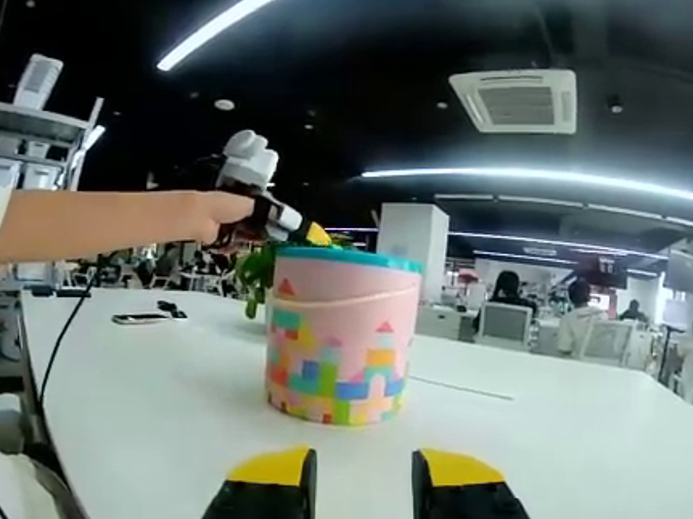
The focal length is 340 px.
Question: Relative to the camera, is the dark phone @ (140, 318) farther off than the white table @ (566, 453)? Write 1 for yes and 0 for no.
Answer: 1

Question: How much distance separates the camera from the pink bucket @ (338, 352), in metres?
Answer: The distance between the lens and the pink bucket @ (338, 352) is 0.367 metres.

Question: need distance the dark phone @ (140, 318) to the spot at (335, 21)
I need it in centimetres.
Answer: As the crow flies, the dark phone @ (140, 318) to the spot at (335, 21) is 233.6 centimetres.

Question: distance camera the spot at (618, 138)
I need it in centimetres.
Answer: The camera sees the spot at (618, 138) at a depth of 241.9 centimetres.

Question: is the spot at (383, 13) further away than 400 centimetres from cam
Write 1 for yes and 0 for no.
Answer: 0

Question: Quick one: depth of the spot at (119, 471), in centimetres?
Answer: In this image, the depth of the spot at (119, 471) is roughly 18.4 centimetres.

